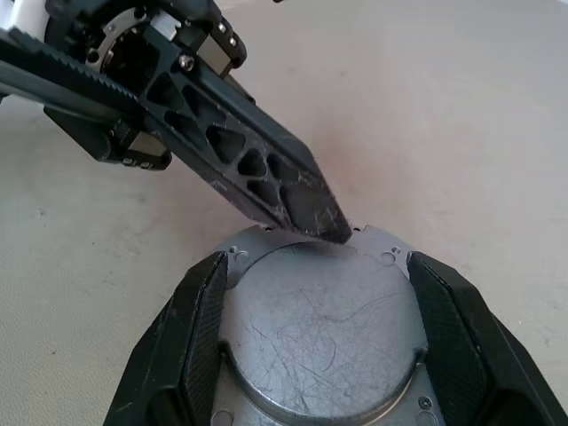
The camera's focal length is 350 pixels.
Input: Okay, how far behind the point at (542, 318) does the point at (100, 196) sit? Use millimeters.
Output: Something like 59mm.
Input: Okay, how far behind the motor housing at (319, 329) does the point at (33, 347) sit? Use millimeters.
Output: Something like 35mm.
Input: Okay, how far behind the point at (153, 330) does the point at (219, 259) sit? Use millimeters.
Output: Something like 26mm.
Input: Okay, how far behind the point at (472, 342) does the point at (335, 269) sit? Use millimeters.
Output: Something like 35mm.
